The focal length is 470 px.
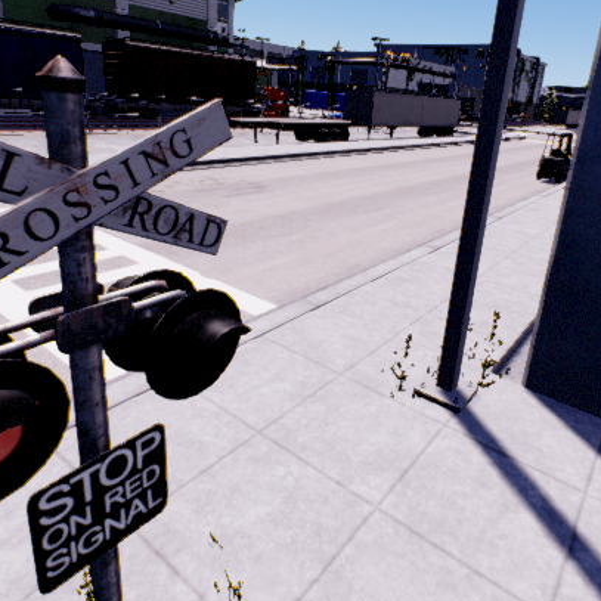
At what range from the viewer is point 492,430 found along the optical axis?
15.1ft

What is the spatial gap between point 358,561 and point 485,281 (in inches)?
235

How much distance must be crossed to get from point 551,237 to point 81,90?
12020mm

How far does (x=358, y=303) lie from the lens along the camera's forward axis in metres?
7.10

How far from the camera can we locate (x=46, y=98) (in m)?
1.29

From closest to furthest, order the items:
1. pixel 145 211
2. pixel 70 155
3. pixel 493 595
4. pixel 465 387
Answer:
pixel 70 155 → pixel 145 211 → pixel 493 595 → pixel 465 387

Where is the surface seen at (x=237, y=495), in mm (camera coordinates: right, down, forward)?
(-459, 1446, 3879)

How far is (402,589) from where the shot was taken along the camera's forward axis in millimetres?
3223

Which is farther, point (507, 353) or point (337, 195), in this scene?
point (337, 195)

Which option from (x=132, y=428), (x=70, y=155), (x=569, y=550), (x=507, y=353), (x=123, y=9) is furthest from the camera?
(x=123, y=9)

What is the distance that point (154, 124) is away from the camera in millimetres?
30427

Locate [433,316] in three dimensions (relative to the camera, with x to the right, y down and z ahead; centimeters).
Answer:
(195, 20, 679)

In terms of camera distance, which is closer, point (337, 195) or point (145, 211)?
point (145, 211)

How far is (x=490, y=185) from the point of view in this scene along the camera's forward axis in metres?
4.14

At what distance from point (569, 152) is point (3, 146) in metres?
26.1

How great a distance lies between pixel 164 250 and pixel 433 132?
136 ft

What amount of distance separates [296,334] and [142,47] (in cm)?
3049

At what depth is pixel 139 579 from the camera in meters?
3.29

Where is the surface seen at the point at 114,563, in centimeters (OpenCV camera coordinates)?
(-70, 98, 203)

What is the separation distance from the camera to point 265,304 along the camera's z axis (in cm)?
754

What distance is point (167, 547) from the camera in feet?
11.4

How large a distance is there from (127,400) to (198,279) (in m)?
3.70

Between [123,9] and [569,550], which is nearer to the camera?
[569,550]
